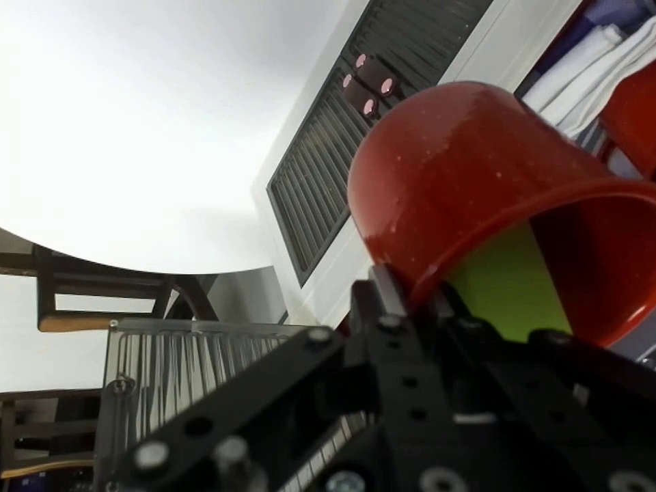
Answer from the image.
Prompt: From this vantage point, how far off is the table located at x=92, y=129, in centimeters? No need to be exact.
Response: It's about 64 centimeters away.

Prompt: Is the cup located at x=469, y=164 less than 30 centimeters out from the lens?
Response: yes

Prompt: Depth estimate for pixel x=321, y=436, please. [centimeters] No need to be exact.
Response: Close to 12 centimeters.

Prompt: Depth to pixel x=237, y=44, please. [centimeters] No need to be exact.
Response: Approximately 64 centimeters.

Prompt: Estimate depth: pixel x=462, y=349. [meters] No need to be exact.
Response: It's roughly 0.12 meters from the lens.

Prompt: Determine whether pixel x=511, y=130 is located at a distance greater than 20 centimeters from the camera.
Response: no

